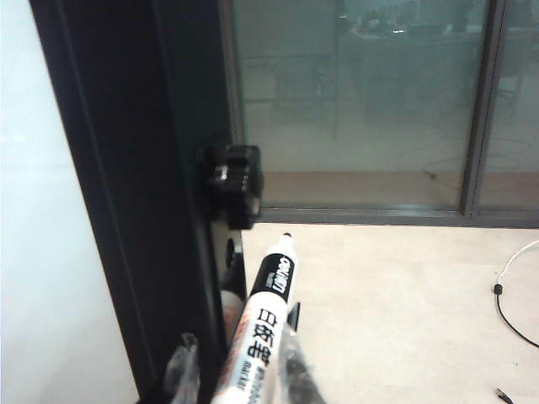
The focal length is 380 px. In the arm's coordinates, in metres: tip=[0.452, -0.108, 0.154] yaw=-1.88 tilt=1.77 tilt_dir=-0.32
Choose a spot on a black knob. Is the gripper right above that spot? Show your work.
Black knob: pixel (232, 184)
Going straight down, the gripper lands at: (240, 373)
Gap right in the image ≈ 0.000 m
Gap up in the image ≈ 0.010 m
Image right, in the arm's axes = (cos(yaw), sin(yaw)) = (cos(-1.88), sin(-1.88)) = (-0.304, -0.953)
Image up, in the arm's axes = (-sin(yaw), cos(yaw)) = (0.953, -0.304)
Move = gap right * image right + gap up * image up = 0.000 * (-0.304, -0.953) + 0.010 * (0.953, -0.304) = (0.010, -0.003) m
New position = tip + move = (0.452, -0.108) + (0.010, -0.003) = (0.462, -0.111) m
Distance to move = sqrt(0.010^2 + (-0.003)^2) = 0.010 m
Lined up (within 0.02 m)? 0.010 < 0.02, so yes
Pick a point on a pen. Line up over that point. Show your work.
Pen: pixel (268, 310)
Going straight down, the gripper lands at: (240, 373)
Gap right in the image ≈ 0.007 m
Gap up in the image ≈ 0.025 m
Image right, in the arm's axes = (cos(yaw), sin(yaw)) = (cos(-1.88), sin(-1.88)) = (-0.304, -0.953)
Image up, in the arm's axes = (-sin(yaw), cos(yaw)) = (0.953, -0.304)
Move = gap right * image right + gap up * image up = 0.007 * (-0.304, -0.953) + 0.025 * (0.953, -0.304) = (0.022, -0.014) m
New position = tip + move = (0.452, -0.108) + (0.022, -0.014) = (0.474, -0.122) m
Distance to move = sqrt(0.022^2 + (-0.014)^2) = 0.026 m
Already lined up (within 0.02 m)? 0.026 >= 0.02, so no
